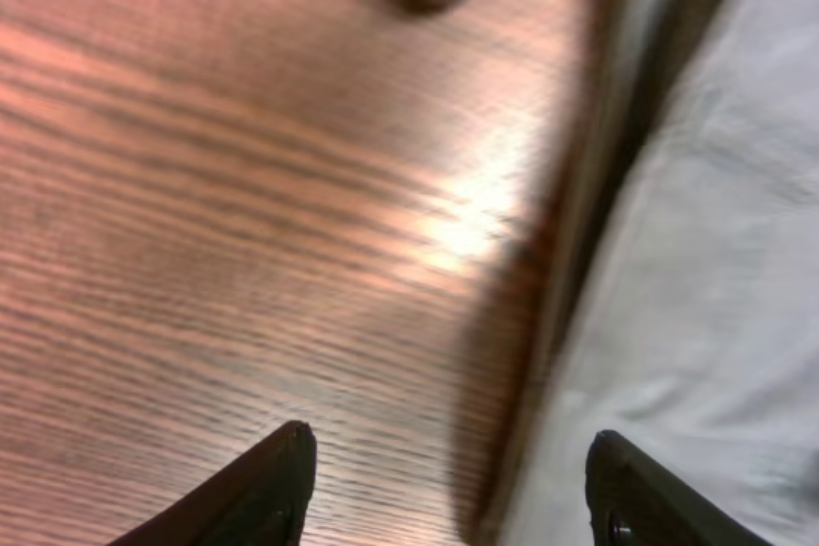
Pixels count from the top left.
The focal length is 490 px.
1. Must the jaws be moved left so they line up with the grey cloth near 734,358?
no
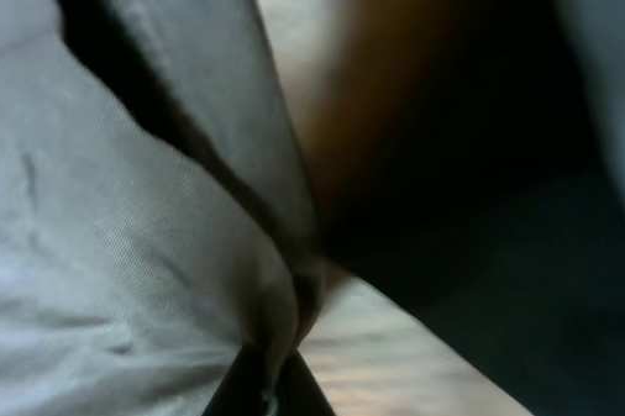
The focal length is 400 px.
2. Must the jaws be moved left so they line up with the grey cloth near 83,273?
yes
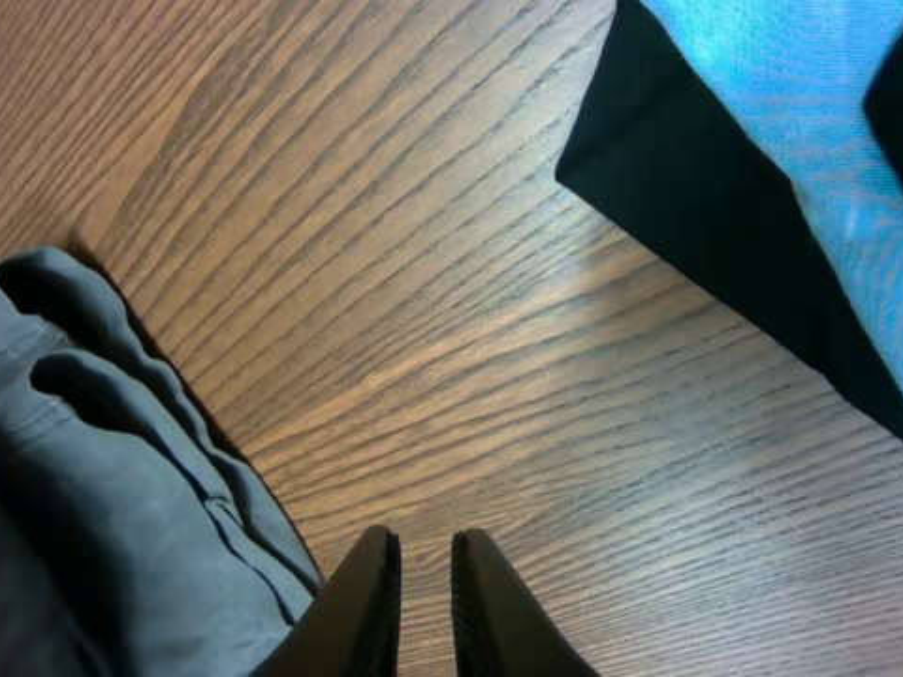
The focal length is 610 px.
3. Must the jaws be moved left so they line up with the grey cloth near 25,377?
yes
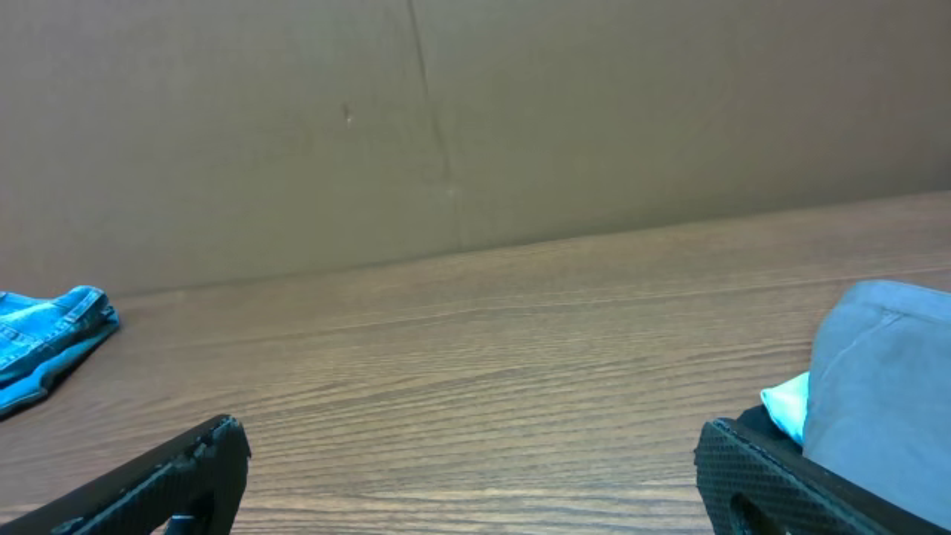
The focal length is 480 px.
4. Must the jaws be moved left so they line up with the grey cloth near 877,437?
no
